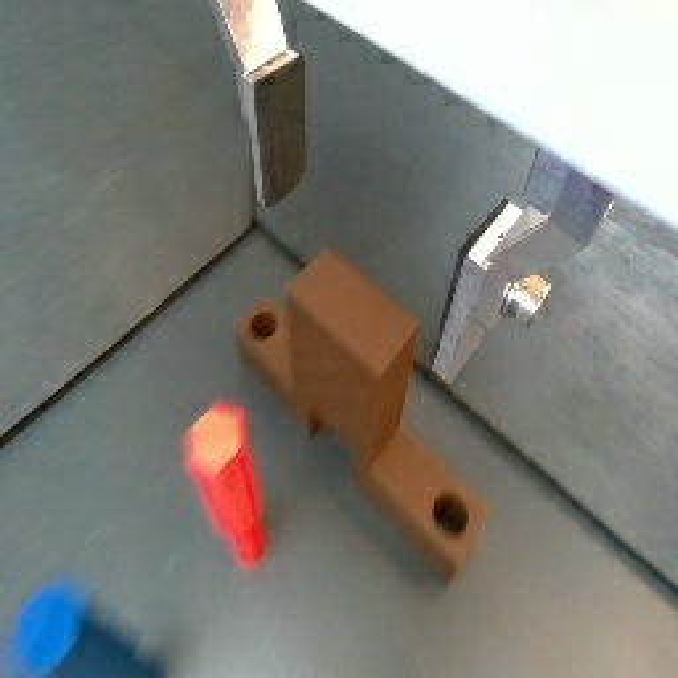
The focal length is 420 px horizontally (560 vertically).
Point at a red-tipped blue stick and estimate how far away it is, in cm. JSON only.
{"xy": [229, 483], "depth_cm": 17.0}
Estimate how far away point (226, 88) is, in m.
0.352
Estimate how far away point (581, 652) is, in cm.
21.7
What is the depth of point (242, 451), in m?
0.167
